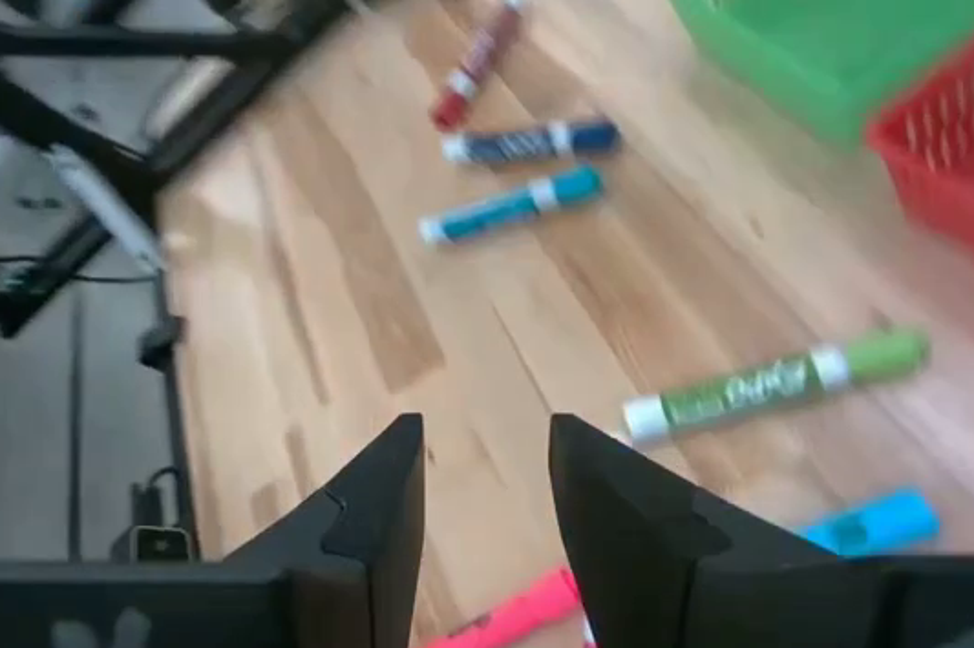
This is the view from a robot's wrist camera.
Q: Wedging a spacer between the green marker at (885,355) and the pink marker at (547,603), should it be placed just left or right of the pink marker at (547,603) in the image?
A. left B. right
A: B
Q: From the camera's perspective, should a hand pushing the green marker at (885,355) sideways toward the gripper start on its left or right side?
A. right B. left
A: A
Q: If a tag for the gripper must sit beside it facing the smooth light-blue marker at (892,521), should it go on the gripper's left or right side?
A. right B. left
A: A
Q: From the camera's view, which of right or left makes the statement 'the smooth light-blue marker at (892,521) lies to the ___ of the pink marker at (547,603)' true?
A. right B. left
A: A
